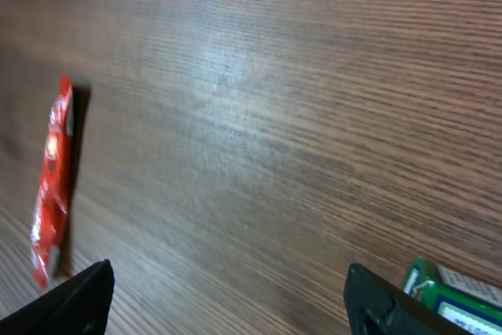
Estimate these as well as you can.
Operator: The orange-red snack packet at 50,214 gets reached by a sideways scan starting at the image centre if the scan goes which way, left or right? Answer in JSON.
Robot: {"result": "left"}
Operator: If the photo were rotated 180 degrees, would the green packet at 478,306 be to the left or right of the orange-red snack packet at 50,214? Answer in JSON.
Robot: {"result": "left"}
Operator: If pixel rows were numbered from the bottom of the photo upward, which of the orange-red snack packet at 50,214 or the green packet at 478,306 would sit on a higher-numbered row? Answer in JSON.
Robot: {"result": "the orange-red snack packet"}
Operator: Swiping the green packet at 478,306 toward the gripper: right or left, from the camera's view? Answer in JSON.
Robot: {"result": "left"}
